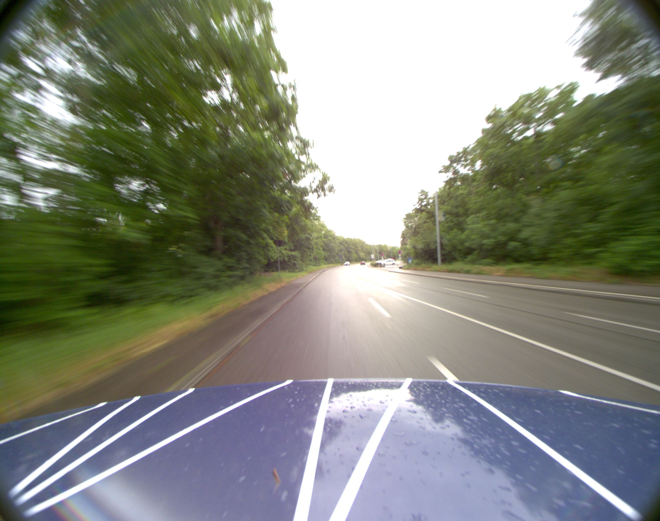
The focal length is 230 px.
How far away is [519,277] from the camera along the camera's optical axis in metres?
14.8

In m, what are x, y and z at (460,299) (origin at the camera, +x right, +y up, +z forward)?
(5.22, -1.45, 9.35)

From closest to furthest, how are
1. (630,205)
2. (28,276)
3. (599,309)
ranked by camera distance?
1. (28,276)
2. (599,309)
3. (630,205)

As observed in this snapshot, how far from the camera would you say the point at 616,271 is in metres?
9.98

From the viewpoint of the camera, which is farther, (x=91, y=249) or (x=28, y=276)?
(x=91, y=249)

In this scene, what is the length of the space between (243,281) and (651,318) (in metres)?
14.7

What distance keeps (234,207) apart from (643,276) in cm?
1657

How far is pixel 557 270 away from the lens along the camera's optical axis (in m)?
12.6

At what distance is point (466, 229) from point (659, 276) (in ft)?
54.0

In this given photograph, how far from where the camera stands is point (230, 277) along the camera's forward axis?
35.7 feet

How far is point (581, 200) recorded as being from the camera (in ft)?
50.9

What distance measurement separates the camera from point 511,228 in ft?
60.2

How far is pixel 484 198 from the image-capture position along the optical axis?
2171 centimetres

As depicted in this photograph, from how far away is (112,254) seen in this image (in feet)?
26.7

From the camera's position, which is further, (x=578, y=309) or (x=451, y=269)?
(x=451, y=269)

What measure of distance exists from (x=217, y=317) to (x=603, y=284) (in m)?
15.6

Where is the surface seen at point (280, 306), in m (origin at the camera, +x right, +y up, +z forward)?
(-1.84, -1.56, 8.40)

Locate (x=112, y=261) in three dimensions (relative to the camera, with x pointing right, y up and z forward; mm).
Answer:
(-7099, 36, 7533)

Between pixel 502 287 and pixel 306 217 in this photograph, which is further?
pixel 306 217

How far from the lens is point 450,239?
24.2m

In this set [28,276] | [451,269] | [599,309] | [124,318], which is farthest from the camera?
[451,269]

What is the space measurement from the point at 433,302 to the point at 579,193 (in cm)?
1611

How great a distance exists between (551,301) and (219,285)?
1280 centimetres
